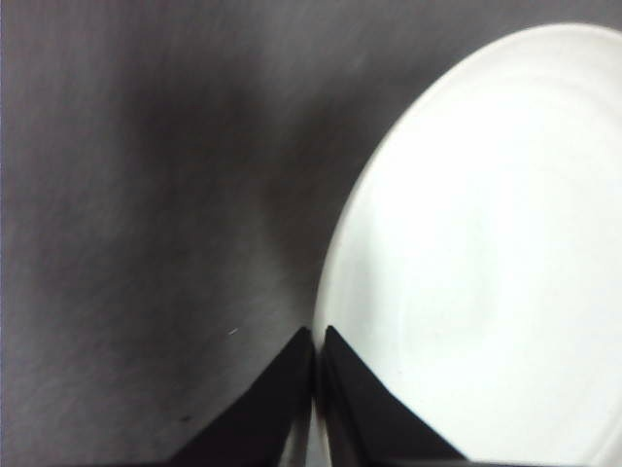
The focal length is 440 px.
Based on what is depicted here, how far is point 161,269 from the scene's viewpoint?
23.3 centimetres

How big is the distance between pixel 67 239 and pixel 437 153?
7.48 inches

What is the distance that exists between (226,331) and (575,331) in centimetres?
16.3

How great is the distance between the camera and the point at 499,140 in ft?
0.465

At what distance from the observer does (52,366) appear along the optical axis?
8.46 inches

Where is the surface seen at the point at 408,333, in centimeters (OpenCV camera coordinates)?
(2.9, 3.2, 14.1)

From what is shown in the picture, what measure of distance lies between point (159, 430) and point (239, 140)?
15.9cm

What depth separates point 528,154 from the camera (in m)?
0.151

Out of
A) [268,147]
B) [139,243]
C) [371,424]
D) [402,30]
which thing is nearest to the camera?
[371,424]

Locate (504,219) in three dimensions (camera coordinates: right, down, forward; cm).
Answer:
(6.4, -0.5, 15.1)

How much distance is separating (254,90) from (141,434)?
0.637ft

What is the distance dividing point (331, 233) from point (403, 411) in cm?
17.9

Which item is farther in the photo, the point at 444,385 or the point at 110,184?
the point at 110,184

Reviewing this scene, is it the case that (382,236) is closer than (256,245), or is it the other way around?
(382,236)

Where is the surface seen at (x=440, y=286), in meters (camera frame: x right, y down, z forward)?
(0.040, 0.017, 0.145)

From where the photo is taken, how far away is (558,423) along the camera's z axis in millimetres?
179

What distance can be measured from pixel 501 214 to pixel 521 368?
6.0 cm

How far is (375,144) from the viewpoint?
10.75 inches

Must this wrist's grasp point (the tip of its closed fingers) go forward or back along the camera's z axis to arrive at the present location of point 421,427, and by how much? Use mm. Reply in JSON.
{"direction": "back", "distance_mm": 48}

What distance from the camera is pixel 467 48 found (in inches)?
11.80

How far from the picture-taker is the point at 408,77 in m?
0.286

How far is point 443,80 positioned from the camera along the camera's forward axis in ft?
0.400

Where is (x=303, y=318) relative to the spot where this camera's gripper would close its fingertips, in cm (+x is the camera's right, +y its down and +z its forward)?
(-0.9, 1.7, 12.2)

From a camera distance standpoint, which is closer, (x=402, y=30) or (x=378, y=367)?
(x=378, y=367)

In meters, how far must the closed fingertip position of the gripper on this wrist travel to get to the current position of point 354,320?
0.013

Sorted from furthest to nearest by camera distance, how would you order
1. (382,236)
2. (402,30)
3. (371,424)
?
(402,30), (382,236), (371,424)

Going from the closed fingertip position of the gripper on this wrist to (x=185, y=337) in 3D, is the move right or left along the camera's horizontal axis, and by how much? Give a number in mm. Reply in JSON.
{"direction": "left", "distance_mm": 70}
